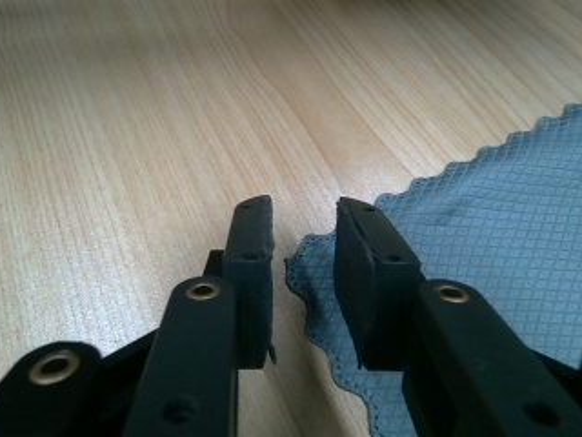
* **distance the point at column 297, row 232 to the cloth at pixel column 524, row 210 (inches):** 2.8
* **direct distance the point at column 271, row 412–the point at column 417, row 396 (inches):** 1.6
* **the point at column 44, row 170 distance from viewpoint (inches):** 4.8
